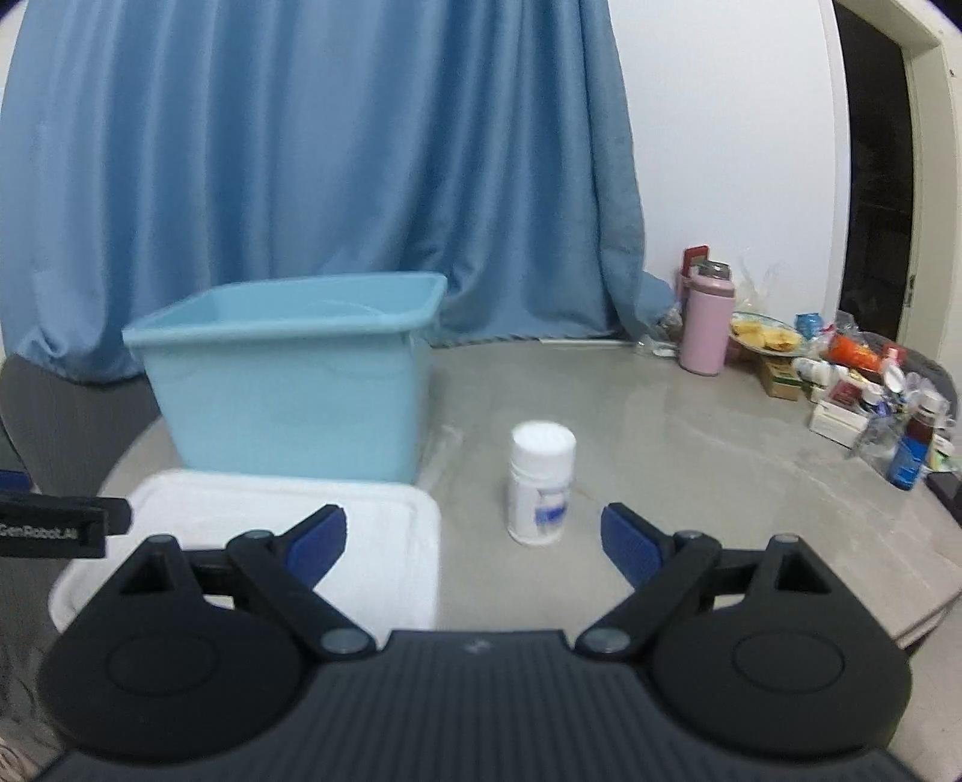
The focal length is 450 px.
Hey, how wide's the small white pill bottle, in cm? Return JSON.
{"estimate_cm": 4.8}
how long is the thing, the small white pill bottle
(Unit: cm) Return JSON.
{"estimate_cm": 10.0}
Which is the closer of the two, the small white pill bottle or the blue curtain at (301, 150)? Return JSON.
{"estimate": "small white pill bottle"}
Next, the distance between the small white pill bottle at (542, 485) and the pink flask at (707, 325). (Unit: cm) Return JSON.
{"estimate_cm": 51.5}
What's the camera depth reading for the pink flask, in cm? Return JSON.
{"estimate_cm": 66.2}
